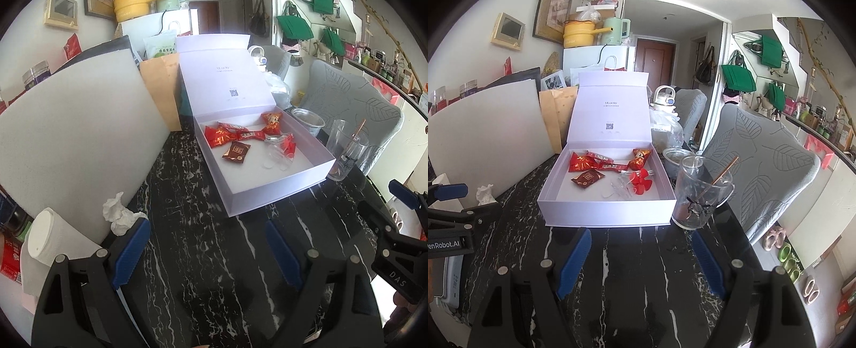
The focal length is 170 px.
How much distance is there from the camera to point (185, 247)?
0.714 feet

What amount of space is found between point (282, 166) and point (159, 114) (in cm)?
30.5

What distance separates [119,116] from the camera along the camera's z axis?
0.796 ft

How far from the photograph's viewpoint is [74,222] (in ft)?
0.513

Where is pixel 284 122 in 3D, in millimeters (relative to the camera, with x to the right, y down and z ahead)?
(193, -125, 369)

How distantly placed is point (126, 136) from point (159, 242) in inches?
7.40

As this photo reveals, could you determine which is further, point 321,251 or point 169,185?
point 169,185

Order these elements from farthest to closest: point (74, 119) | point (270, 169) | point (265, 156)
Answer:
point (265, 156), point (270, 169), point (74, 119)

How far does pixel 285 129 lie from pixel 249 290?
0.363 m

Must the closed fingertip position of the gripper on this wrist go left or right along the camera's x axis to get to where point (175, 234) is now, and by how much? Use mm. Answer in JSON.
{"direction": "left", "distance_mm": 49}

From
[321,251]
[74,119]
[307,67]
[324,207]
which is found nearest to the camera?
[74,119]

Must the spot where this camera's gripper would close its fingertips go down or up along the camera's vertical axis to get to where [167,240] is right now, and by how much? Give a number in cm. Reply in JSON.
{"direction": "down", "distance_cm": 6.7}

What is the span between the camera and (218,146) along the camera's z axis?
0.358 meters

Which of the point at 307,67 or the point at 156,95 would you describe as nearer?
the point at 156,95

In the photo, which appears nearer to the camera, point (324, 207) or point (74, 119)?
point (74, 119)

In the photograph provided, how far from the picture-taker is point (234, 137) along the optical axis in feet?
1.210

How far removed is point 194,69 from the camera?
36.9 centimetres

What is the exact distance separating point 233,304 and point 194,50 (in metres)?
0.570

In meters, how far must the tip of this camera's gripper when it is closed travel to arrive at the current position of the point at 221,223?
0.120

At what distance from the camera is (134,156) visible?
28.2 centimetres

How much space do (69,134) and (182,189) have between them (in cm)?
20.5

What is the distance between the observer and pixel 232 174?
0.997 ft

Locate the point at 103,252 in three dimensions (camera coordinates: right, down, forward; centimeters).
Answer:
(-5.6, 4.2, 6.6)

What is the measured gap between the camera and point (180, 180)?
0.304m

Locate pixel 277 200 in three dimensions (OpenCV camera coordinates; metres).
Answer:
(0.118, 0.050, 0.261)

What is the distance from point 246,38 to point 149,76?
1.048 feet

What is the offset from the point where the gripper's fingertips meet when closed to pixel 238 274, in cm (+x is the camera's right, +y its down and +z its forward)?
(4.0, 10.2, 5.6)
